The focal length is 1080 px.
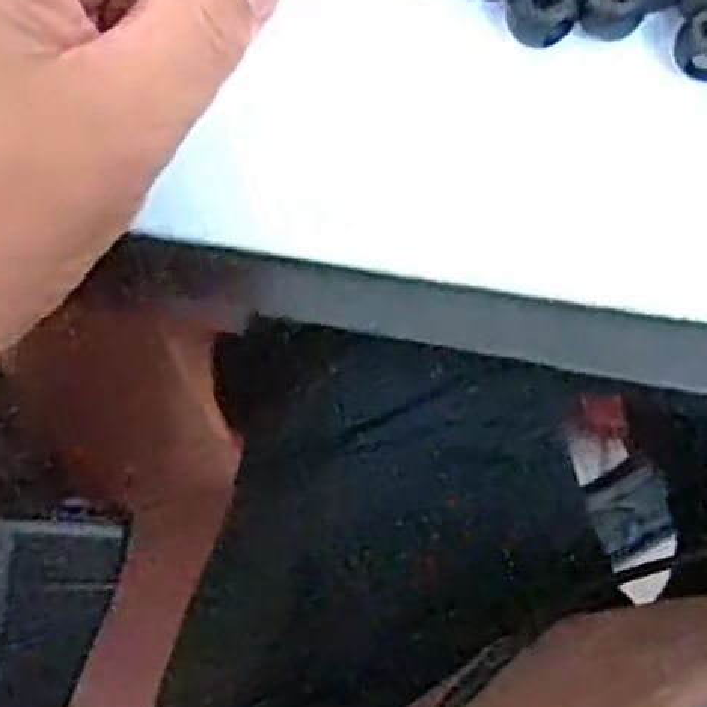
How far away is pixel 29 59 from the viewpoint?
0.194 m

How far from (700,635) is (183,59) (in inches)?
7.85

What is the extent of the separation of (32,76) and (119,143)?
0.019 metres

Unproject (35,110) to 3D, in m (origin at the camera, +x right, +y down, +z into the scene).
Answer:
(-0.057, -0.043, 0.194)

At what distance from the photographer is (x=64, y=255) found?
205 mm

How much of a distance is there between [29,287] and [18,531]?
47mm

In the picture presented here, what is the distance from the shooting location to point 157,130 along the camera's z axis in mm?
207

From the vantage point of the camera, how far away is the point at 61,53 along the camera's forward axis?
198 millimetres

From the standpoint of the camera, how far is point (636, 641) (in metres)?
0.297

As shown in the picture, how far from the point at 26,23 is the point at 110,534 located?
9.9 cm

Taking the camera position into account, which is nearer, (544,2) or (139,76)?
(139,76)

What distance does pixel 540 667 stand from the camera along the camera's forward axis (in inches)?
12.03

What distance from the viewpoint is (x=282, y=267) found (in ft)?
0.878

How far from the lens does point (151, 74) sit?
20.5 cm

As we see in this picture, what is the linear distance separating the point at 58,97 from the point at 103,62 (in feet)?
0.041

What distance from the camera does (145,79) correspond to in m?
0.204

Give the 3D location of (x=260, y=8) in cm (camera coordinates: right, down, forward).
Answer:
(-2.0, -7.3, 22.9)

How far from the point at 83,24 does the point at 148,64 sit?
0.047 feet

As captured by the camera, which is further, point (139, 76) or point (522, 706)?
point (522, 706)

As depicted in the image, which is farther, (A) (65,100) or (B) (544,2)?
(B) (544,2)

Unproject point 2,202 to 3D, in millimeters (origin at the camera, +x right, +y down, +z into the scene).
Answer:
(-63, -27, 194)
